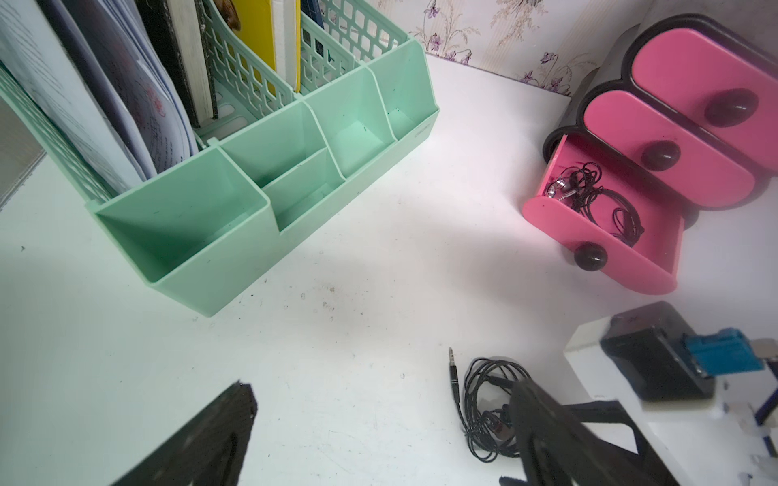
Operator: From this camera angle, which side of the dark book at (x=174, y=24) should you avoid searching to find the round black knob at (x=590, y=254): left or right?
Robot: left
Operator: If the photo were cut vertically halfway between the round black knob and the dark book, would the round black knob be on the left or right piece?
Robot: right
